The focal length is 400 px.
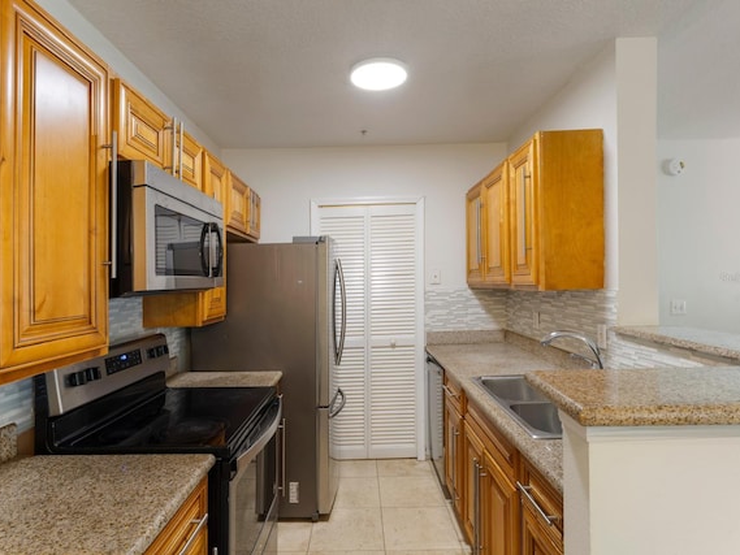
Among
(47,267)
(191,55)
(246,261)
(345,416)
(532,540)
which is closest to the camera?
(47,267)

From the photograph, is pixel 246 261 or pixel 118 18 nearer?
pixel 118 18

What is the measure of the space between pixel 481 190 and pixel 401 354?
53.3 inches

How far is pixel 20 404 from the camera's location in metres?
1.22

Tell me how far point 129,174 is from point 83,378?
74 centimetres

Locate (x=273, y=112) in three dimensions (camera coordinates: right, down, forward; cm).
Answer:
(-60, -103, 243)

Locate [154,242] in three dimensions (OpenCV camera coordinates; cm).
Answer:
(-70, -11, 125)

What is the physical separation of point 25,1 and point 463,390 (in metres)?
2.09

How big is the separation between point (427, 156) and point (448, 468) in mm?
2227

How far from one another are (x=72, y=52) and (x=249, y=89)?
1.22m

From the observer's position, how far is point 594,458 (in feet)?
2.23

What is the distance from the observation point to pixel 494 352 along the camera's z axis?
2.73 meters

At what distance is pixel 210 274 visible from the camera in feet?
5.68

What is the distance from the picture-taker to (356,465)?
297cm

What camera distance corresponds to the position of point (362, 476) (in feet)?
9.23

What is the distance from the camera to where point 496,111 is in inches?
99.4

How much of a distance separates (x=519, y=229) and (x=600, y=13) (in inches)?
36.9

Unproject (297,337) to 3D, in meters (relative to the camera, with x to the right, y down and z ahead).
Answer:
(-0.42, 0.34, 2.25)

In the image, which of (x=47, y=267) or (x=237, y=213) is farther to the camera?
(x=237, y=213)

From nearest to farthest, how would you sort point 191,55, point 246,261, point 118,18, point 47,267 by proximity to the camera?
point 47,267 → point 118,18 → point 191,55 → point 246,261

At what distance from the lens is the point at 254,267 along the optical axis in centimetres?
226

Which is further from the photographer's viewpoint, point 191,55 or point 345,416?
point 345,416

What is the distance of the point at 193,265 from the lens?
1.58 m
